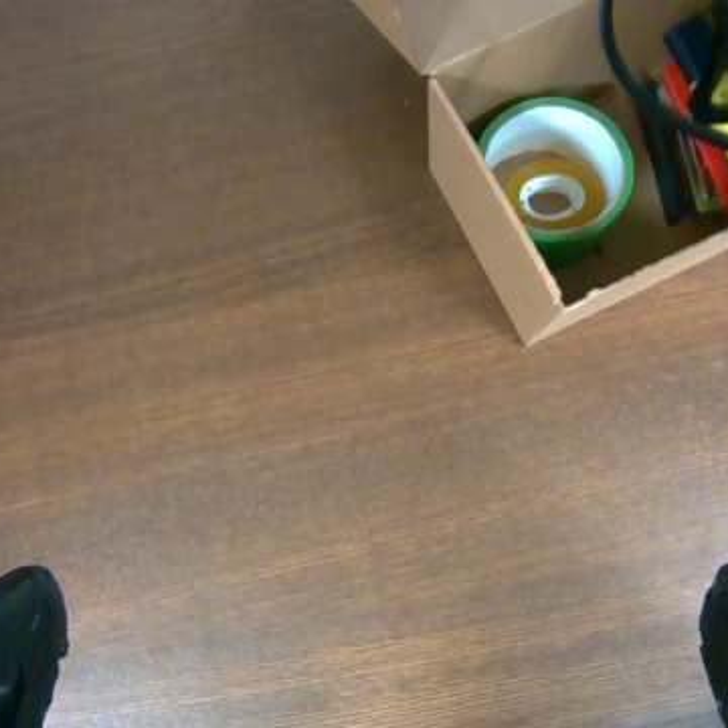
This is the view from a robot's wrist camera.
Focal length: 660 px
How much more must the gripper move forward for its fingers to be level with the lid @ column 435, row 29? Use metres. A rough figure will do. 0.31 m
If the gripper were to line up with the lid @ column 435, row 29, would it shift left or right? Right
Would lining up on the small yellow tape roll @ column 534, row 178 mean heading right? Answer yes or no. Yes
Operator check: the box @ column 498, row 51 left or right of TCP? Right
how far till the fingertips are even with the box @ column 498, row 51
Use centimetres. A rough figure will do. 34 cm
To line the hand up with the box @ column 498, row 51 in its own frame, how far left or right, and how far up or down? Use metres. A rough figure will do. Right: 0.06 m; up: 0.07 m
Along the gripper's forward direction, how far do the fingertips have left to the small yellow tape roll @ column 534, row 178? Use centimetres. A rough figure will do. 35 cm
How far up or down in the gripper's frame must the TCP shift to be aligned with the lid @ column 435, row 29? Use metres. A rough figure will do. Up: 0.08 m
